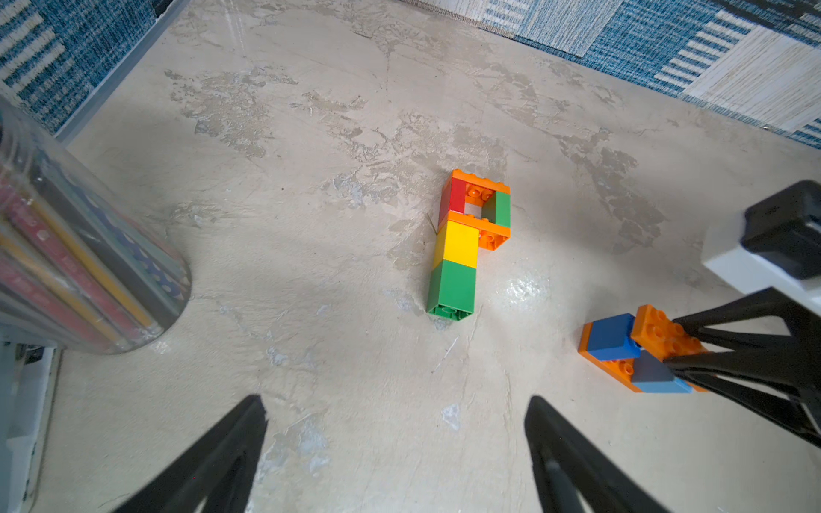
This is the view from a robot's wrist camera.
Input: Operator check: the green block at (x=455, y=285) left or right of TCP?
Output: right
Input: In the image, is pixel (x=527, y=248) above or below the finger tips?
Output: above
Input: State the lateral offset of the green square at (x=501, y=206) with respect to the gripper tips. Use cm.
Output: 10.6 cm right
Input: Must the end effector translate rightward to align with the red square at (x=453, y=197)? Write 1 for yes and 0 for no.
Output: 1
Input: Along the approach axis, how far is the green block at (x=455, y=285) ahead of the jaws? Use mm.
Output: 141 mm
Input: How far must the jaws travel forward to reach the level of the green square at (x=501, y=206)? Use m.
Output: 0.214 m
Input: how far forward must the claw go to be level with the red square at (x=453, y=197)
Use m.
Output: 0.211 m
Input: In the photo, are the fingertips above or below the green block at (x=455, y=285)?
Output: below
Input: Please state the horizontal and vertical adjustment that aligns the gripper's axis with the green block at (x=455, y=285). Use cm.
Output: 4.9 cm right and 4.7 cm down
